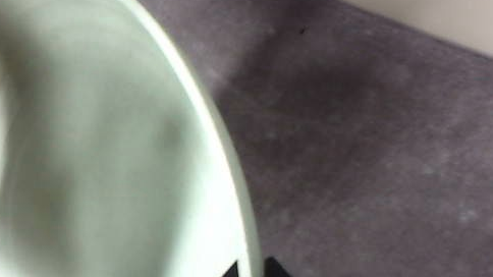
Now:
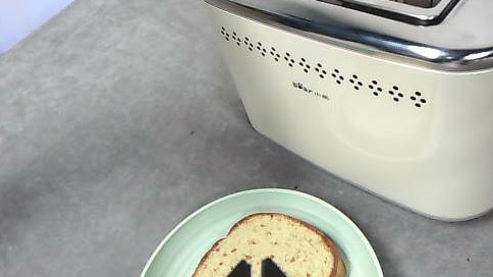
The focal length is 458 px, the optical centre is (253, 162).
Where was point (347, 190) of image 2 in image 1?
[380, 28]
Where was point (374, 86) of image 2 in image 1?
out of view
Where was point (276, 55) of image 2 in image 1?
out of view
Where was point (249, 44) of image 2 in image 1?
out of view
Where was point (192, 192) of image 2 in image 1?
hidden
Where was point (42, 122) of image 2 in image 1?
out of view
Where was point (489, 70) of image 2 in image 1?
out of view
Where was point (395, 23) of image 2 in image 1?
out of view
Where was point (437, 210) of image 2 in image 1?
out of view
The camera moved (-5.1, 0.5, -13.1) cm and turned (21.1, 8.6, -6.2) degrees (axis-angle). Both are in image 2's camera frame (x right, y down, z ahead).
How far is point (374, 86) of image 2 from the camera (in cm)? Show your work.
Same point in image 1: out of view, so can't triangulate
Depth ~ 27.8 cm
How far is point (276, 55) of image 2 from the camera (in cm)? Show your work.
Same point in image 1: out of view, so can't triangulate
Depth ~ 32.4 cm
